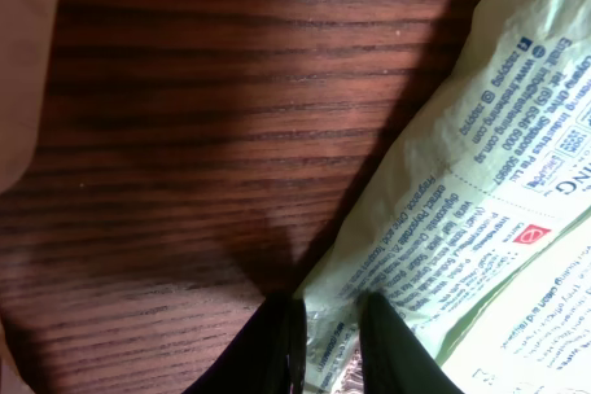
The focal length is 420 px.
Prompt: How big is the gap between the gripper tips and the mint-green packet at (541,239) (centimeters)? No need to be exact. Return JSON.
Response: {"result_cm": 5}

